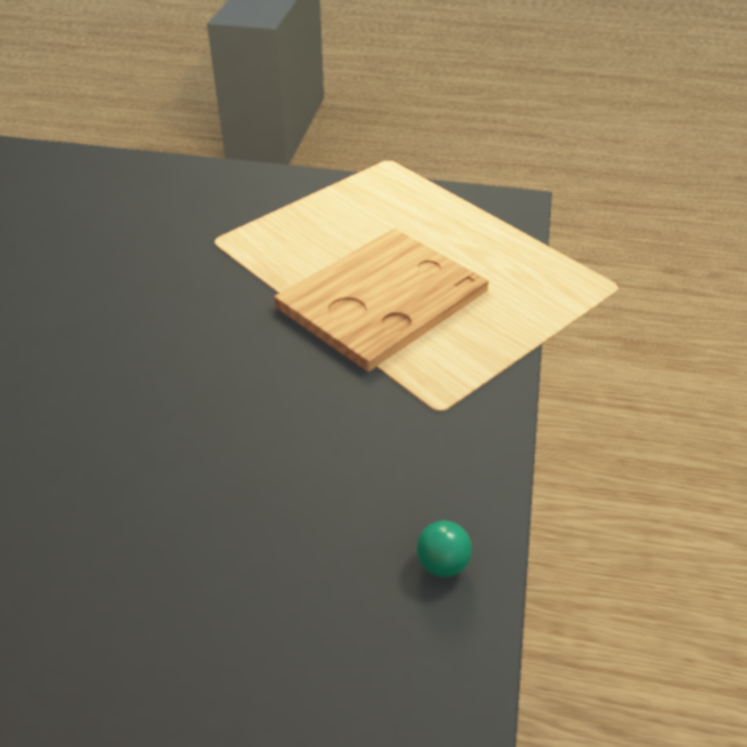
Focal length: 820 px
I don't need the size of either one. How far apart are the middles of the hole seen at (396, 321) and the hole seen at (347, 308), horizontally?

5.1 cm

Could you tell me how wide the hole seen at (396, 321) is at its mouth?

2.9 cm

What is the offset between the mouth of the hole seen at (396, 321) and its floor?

0.5 cm

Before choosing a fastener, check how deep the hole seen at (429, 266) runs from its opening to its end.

0.4 cm

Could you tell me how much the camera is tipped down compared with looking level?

44 degrees

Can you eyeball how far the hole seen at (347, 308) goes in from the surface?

0.4 cm

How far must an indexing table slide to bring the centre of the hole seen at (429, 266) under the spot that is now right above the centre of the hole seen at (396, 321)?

9.4 cm

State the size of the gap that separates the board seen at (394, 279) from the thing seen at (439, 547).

19.2 cm

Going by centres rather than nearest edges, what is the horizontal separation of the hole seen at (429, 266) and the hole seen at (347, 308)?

10.8 cm

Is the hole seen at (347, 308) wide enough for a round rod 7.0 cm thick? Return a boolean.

false

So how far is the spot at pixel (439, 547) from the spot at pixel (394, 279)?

33.8 cm

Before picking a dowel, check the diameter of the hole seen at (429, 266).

2.4 cm

